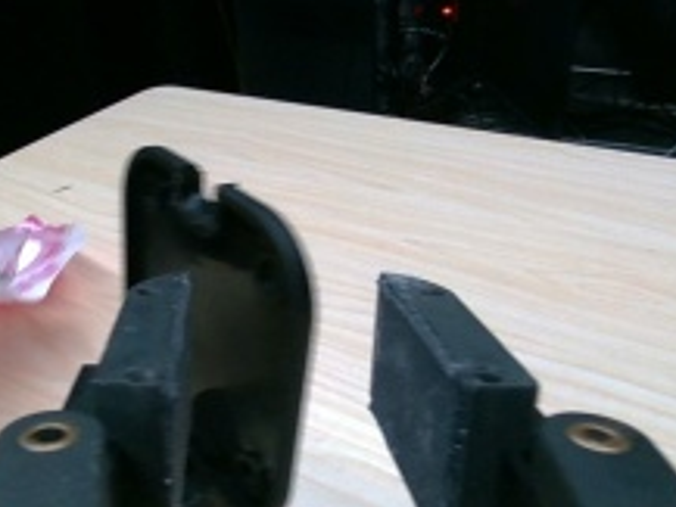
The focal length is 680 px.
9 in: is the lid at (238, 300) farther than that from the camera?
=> no
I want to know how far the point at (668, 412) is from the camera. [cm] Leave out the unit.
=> 30
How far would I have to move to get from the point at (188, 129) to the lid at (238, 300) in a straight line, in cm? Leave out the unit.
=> 49
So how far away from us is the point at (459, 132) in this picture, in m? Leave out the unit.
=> 0.55
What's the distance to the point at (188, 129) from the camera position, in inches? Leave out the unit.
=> 23
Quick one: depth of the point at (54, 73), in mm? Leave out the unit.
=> 1396
